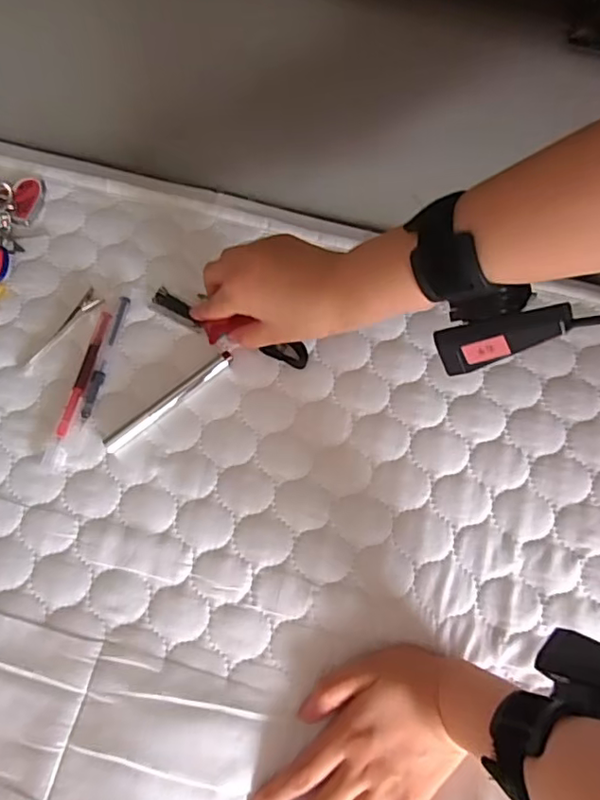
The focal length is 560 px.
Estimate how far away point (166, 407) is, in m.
0.431
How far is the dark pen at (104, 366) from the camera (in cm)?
45.0
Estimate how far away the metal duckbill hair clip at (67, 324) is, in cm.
45.7
